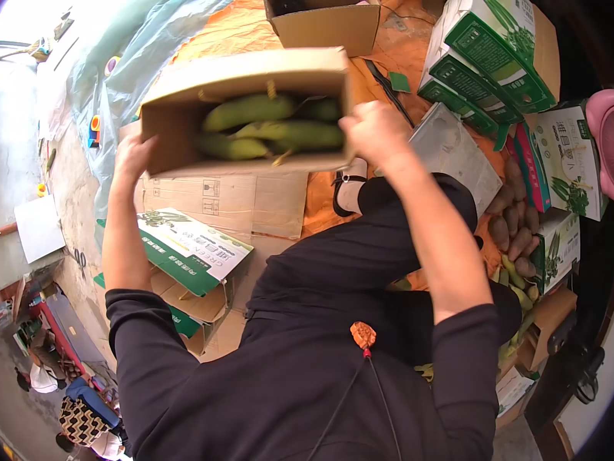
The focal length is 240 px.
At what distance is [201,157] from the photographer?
0.50m

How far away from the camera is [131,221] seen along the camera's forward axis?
283 millimetres

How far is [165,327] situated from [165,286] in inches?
15.66

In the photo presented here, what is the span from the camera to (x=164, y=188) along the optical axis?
0.73 meters

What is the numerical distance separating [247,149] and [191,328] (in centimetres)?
44.7

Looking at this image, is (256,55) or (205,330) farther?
(256,55)

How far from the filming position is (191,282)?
1.397 feet

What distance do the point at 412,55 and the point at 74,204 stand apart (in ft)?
5.66

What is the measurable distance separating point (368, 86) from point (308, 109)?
321 mm

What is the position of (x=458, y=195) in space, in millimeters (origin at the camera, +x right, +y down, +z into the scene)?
(225, -51, 294)

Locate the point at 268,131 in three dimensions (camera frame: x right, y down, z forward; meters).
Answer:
(-0.075, -0.199, 0.439)

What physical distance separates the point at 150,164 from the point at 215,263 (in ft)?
0.96

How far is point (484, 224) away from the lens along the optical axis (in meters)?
0.68

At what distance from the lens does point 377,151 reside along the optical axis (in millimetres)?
248

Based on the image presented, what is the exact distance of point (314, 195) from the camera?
2.340ft

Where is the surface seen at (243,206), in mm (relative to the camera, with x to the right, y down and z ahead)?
(-202, -76, 733)

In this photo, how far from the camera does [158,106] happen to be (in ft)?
1.02

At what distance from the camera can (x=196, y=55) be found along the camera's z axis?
609 mm

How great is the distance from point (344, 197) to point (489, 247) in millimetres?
617
